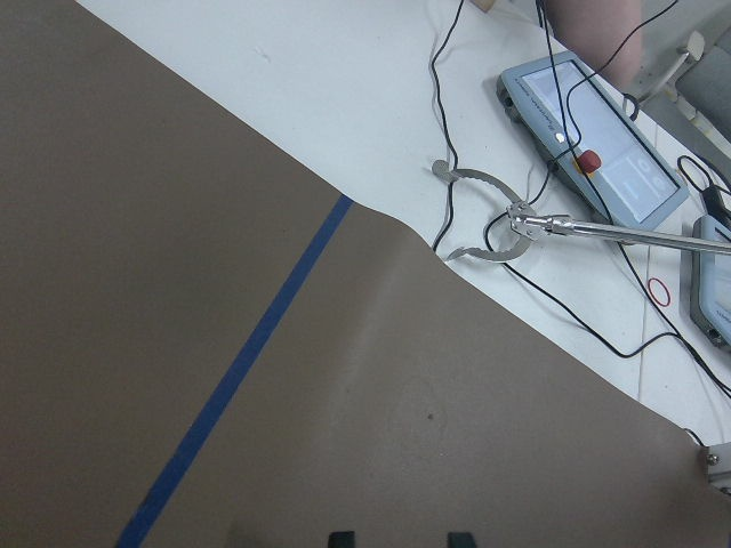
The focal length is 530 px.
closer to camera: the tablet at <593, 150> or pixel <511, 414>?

pixel <511, 414>

